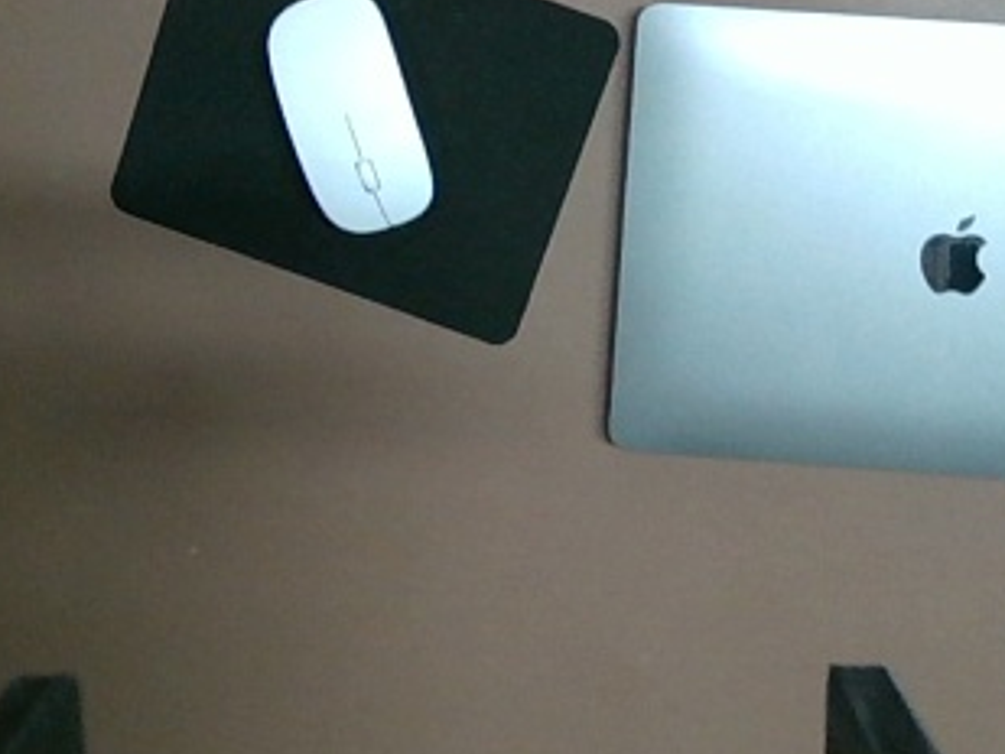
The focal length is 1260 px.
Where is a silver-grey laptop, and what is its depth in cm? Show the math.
Location: (944, 248)
Edges: (944, 469), (973, 25)
Apparent size = sqrt((973 - 944)^2 + (469 - 25)^2) = 445 px
True size: about 20.8 cm
Distance from the camera = focal length * true size / apparent size = 1260 * 20.8 / 445 = 58.9 cm
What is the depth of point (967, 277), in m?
0.582
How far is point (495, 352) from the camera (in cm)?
60.7
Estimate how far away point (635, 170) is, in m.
0.585
